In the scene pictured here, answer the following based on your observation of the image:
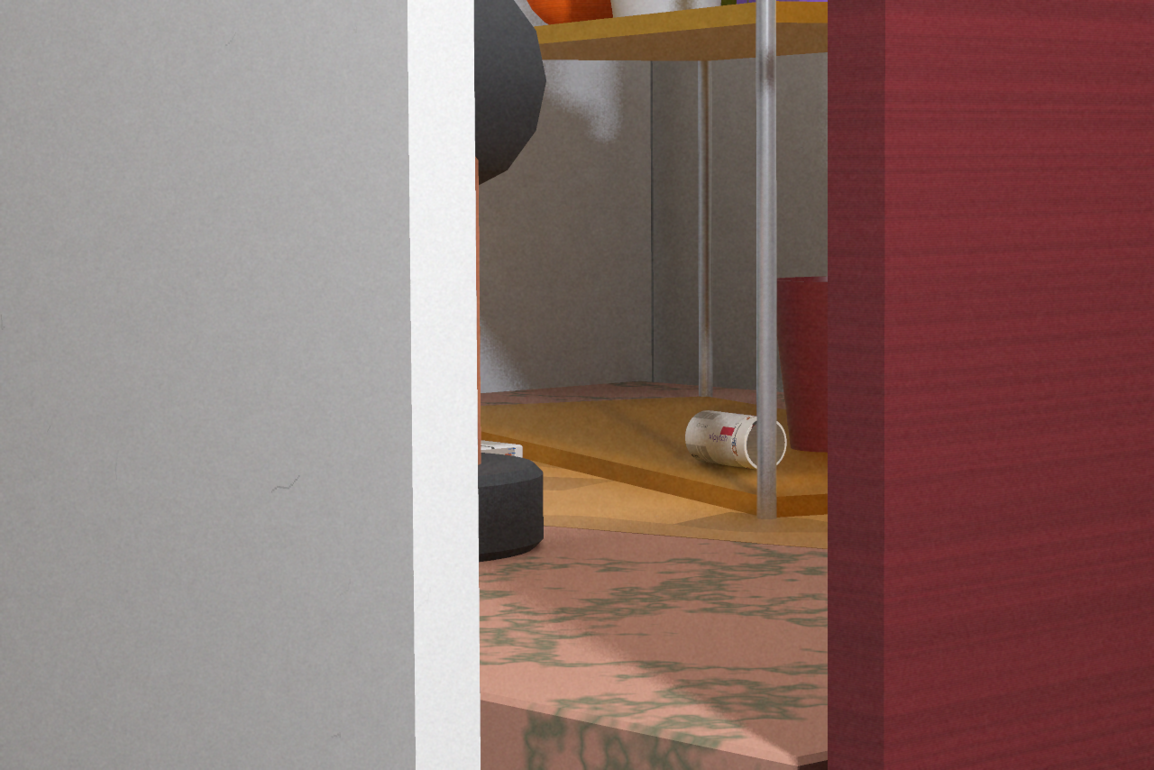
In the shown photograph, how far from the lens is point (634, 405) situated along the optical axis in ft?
5.920

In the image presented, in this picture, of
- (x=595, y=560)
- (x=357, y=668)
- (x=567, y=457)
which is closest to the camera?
(x=357, y=668)

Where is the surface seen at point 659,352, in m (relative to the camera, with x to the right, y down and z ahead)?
(0.060, -0.023, 2.142)

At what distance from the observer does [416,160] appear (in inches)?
26.99

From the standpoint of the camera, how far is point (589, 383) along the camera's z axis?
208.7 centimetres

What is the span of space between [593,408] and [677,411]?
5.5cm

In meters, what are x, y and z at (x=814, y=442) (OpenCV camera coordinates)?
(0.123, 0.030, 1.516)

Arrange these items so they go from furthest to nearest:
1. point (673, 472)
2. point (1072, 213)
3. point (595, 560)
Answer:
point (673, 472), point (595, 560), point (1072, 213)

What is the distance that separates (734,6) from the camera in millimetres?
1331

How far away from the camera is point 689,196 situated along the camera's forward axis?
210.9 cm

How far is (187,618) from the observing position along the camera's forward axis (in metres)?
0.764

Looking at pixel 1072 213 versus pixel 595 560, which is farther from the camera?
pixel 595 560

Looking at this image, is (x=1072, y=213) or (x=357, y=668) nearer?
(x=357, y=668)

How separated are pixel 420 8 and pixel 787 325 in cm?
84.6

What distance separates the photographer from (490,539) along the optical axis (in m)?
1.184

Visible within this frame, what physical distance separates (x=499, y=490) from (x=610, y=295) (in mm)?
919

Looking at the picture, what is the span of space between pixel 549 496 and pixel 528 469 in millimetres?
198

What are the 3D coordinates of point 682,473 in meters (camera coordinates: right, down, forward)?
(0.051, 0.043, 1.418)

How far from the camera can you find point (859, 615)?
76.4 centimetres

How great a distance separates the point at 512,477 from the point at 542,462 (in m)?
0.366

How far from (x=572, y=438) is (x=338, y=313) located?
891 mm

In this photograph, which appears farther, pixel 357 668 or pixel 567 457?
pixel 567 457

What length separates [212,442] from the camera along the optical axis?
0.751 m
